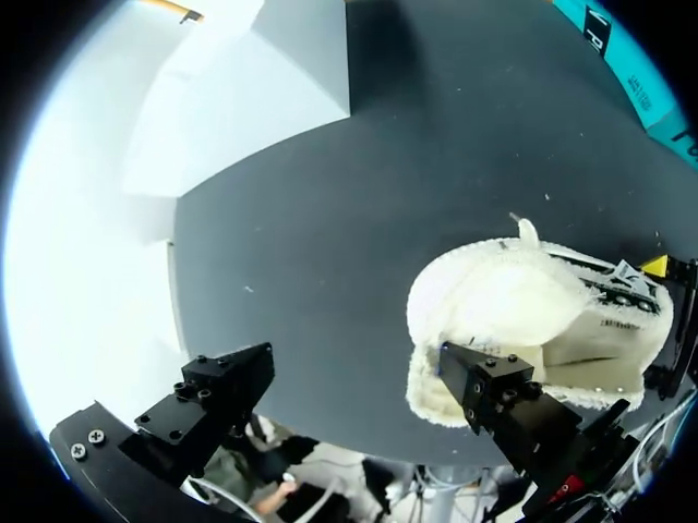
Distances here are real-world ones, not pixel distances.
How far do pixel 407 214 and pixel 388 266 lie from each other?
0.046 m

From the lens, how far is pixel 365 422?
21.2 cm

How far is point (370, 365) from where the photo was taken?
0.204m

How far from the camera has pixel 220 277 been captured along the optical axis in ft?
0.941

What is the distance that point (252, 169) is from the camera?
24.8 centimetres

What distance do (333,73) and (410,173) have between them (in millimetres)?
122

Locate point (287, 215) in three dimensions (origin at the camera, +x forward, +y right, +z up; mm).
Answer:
(229, -71, 55)

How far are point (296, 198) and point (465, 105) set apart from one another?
0.621 feet

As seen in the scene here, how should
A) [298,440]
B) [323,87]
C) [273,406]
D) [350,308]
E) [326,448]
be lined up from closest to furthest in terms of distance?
[323,87], [350,308], [273,406], [298,440], [326,448]

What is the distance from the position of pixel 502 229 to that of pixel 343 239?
136 mm

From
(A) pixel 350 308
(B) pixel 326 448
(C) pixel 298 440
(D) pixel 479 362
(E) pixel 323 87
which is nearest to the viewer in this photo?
(D) pixel 479 362

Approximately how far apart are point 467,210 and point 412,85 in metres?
0.135

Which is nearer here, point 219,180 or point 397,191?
point 397,191

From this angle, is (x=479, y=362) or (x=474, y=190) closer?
(x=479, y=362)

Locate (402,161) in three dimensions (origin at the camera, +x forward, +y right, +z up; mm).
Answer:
(178, 40, 90)

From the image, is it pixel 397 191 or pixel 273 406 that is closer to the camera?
pixel 397 191

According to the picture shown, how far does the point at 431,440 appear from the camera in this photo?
183 mm

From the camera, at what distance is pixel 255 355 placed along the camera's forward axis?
9.0 cm

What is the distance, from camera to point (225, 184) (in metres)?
0.271

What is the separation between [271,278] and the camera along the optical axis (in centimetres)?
24.4

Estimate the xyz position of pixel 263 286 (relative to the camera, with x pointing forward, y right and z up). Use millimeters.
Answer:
(251, -106, -21)

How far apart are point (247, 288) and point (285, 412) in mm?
178

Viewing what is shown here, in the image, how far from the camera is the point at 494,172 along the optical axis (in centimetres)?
14.9
